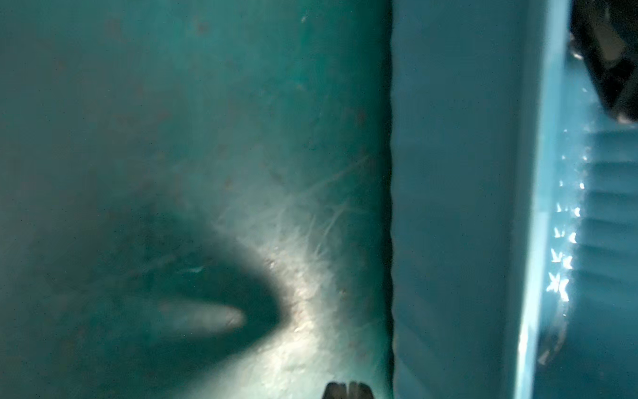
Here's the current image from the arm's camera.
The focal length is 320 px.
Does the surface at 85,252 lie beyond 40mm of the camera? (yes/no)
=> yes
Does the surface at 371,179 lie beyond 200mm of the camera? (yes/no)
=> no
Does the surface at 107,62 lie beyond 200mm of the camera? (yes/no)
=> no
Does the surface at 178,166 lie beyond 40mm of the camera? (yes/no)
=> yes
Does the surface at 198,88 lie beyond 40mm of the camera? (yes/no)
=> yes
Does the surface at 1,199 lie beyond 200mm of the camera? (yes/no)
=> no
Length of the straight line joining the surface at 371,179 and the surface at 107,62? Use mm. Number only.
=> 80
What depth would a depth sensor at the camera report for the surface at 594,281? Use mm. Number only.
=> 160
